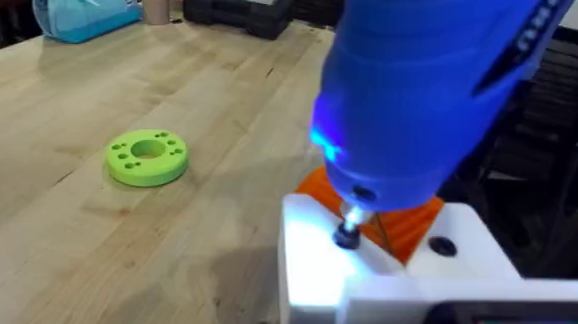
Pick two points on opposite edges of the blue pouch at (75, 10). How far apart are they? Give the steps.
Actual size ≈ 21.7 cm
Opposite edges: (35, 17), (135, 0)
Size in the image = √((135 − 35)² + (17 − 0)²) = 101 px
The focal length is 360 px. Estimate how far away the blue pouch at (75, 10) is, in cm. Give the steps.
Distance from the camera = focal length × actual size / size in the image = 360 × 21.7 / 101 = 77.3 cm
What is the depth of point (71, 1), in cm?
69.2
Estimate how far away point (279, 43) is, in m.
0.856
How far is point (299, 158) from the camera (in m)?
0.495
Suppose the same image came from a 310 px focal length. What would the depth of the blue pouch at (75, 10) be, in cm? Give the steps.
Distance from the camera = focal length × actual size / size in the image = 310 × 21.7 / 101 = 66.6 cm
